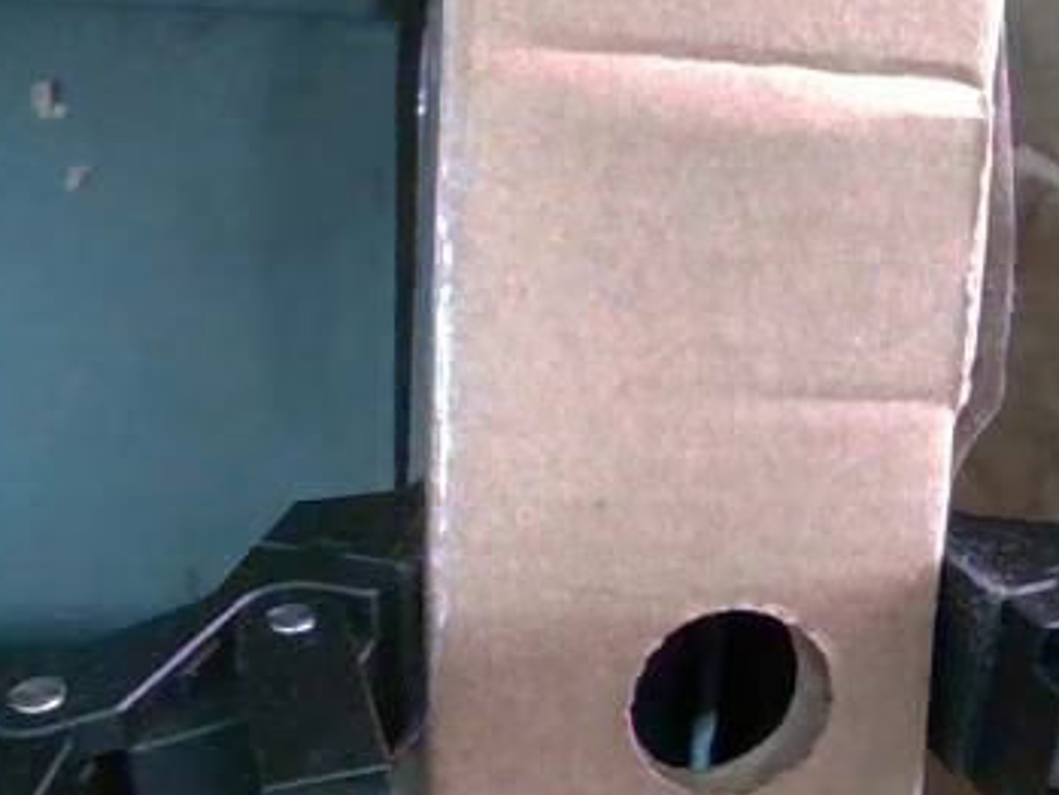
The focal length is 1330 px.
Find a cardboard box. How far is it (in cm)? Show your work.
Pixel: (720, 210)
Edges: (434, 366), (964, 387)
Apparent size = √((964 - 434)² + (387 - 366)²) = 530 px
Actual size ≈ 5.0 cm
Distance = focal length × actual size / apparent size = 1330 × 5.0 / 530 = 12.5 cm
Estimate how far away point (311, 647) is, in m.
0.111
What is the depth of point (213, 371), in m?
0.334
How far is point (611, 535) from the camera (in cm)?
12.5
